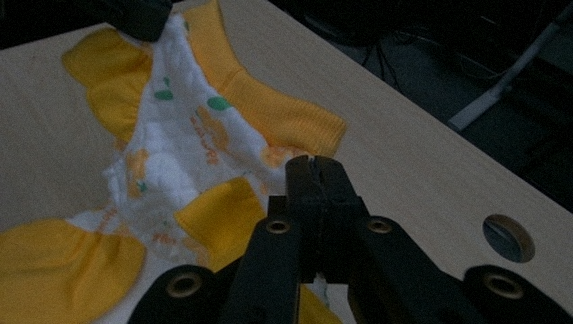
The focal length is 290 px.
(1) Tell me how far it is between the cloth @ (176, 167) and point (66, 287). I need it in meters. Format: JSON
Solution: {"answer_m": 0.153}
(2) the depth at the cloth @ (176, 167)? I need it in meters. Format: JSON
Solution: {"answer_m": 0.154}
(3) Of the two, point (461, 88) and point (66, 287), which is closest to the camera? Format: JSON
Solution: {"answer": "point (66, 287)"}
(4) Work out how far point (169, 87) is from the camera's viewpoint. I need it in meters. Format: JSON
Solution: {"answer_m": 0.150}
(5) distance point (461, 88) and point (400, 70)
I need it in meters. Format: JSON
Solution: {"answer_m": 0.308}
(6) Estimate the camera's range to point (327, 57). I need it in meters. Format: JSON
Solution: {"answer_m": 0.428}
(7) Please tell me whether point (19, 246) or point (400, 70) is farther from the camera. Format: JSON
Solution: {"answer": "point (400, 70)"}
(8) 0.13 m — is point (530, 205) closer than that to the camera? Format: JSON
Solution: {"answer": false}
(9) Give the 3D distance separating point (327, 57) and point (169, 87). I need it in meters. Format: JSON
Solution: {"answer_m": 0.324}
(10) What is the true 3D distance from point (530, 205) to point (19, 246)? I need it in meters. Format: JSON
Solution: {"answer_m": 0.484}
